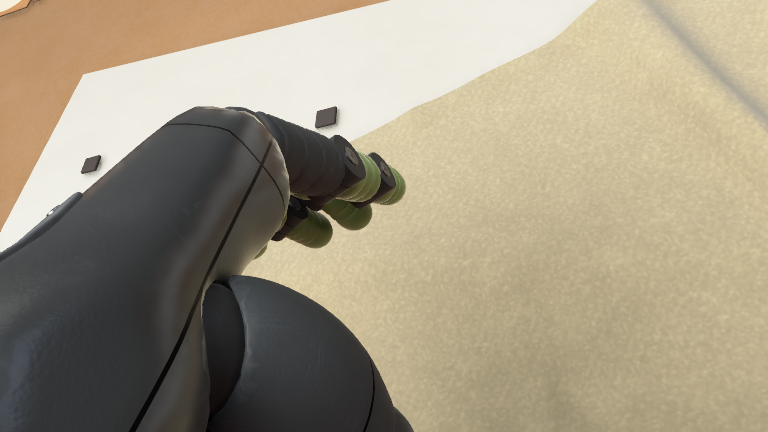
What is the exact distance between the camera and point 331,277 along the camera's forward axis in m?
0.36

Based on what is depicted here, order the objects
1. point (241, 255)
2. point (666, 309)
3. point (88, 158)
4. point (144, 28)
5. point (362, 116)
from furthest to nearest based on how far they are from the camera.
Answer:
point (144, 28) > point (88, 158) > point (362, 116) > point (666, 309) > point (241, 255)

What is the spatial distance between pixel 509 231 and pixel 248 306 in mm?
246

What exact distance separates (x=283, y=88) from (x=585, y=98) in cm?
23.0

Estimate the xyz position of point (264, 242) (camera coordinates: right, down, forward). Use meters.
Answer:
(-0.024, 0.005, 0.126)

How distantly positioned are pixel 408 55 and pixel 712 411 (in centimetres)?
29.4

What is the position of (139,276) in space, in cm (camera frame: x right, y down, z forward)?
(-3.4, 0.8, 8.6)

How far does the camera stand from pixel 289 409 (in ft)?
0.32

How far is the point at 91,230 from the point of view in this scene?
92mm

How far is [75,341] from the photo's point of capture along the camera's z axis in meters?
0.07

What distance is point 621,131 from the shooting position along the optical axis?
335 millimetres

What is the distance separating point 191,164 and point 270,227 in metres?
0.02

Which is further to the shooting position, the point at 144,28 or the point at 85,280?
the point at 144,28

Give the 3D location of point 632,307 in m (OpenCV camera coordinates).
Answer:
(0.118, 0.043, 0.292)

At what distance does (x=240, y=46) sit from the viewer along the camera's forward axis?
530 millimetres

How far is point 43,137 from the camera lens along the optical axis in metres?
0.60

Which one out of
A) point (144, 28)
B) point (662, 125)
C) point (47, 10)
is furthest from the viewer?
point (47, 10)

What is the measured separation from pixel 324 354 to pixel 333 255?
26.0 cm

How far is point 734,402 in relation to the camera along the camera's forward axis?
25.8 cm

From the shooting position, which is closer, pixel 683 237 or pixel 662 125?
pixel 683 237

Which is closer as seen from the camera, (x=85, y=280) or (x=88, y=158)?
(x=85, y=280)

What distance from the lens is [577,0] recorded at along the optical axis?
406mm

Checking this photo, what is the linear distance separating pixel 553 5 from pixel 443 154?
135 mm
